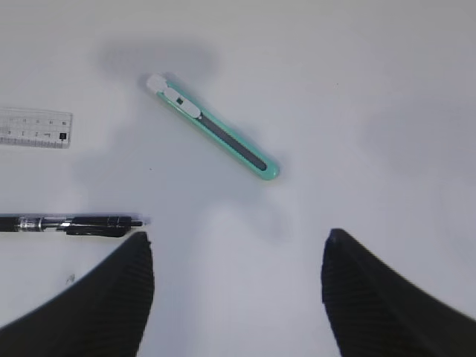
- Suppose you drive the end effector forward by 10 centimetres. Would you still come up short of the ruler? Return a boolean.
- True
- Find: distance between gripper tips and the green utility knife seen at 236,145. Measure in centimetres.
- 17.6 centimetres.
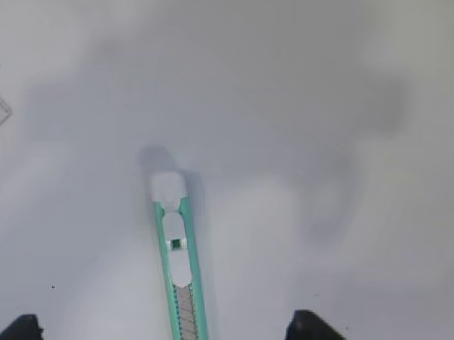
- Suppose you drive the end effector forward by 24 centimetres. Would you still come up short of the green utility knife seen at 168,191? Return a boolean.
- False
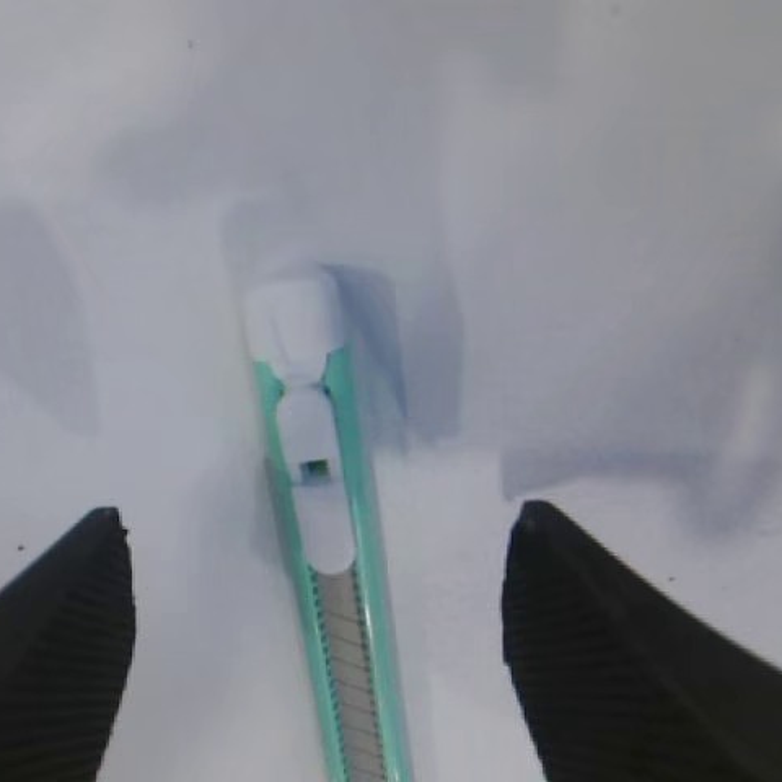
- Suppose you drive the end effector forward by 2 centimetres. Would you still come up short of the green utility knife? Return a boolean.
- False
